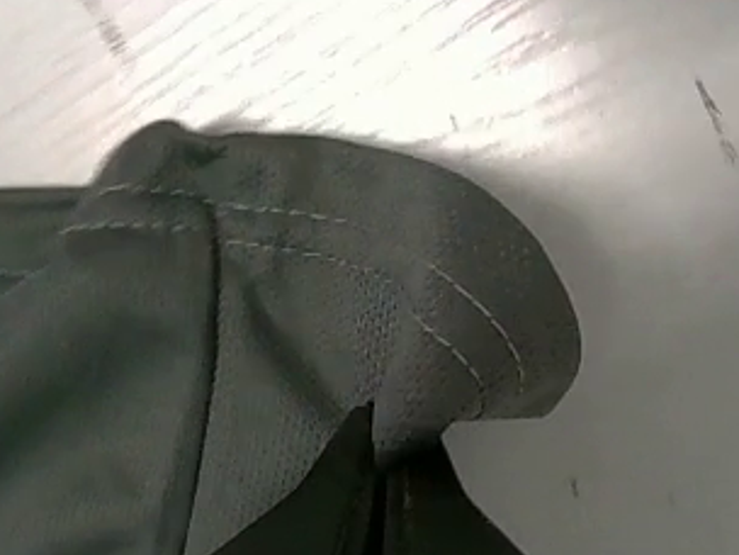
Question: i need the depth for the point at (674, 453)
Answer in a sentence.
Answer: The z-distance from the camera to the point at (674, 453) is 156 millimetres.

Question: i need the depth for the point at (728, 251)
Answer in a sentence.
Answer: The z-distance from the camera to the point at (728, 251) is 149 millimetres.

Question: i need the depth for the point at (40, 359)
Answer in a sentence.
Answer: The z-distance from the camera to the point at (40, 359) is 173 millimetres.

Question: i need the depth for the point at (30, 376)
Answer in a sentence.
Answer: The z-distance from the camera to the point at (30, 376) is 174 millimetres.

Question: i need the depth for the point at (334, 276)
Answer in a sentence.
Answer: The z-distance from the camera to the point at (334, 276) is 160 millimetres.

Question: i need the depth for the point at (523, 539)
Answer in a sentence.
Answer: The z-distance from the camera to the point at (523, 539) is 165 millimetres.

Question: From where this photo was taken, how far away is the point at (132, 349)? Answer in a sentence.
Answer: As far as I can tell, the point at (132, 349) is 171 millimetres from the camera.

